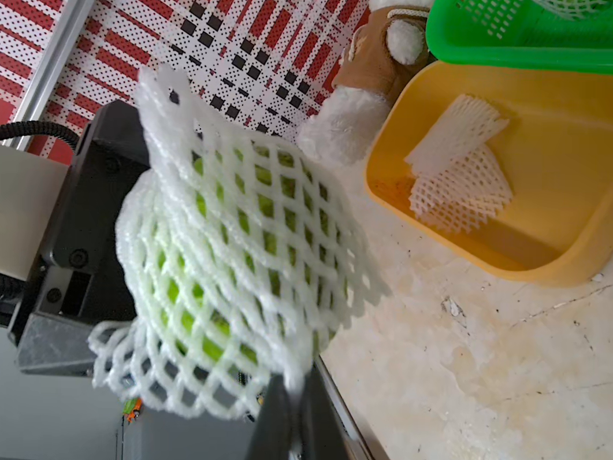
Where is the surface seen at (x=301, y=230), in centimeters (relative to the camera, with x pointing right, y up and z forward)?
(-0.2, 0.1, 10.4)

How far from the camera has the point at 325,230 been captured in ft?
0.364

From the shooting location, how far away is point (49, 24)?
54.2 centimetres

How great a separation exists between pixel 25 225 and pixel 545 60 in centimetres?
34.0

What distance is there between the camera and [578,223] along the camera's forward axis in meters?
0.328

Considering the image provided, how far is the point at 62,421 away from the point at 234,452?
0.580 meters

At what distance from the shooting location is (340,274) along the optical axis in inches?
4.25

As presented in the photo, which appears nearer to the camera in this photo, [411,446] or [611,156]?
[611,156]

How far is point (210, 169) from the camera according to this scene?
0.100m

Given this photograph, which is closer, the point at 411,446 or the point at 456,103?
the point at 411,446

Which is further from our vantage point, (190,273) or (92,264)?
(92,264)

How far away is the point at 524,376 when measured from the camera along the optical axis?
0.328 meters

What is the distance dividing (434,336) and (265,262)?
1.114ft

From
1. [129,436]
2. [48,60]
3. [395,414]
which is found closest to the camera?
[395,414]

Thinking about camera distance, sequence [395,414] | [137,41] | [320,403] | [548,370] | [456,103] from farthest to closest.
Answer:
[137,41] → [456,103] → [395,414] → [548,370] → [320,403]

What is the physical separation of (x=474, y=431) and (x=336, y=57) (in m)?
0.629

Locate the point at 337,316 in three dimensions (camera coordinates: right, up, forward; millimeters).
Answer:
(8, -20, 105)

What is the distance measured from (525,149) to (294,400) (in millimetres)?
375

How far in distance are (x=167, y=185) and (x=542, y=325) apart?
0.327 meters

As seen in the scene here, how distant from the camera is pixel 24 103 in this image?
55.1cm

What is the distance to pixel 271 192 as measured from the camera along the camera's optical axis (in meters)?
0.104

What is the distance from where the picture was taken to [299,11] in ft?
2.240

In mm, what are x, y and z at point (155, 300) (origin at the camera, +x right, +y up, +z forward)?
(-43, -18, 111)
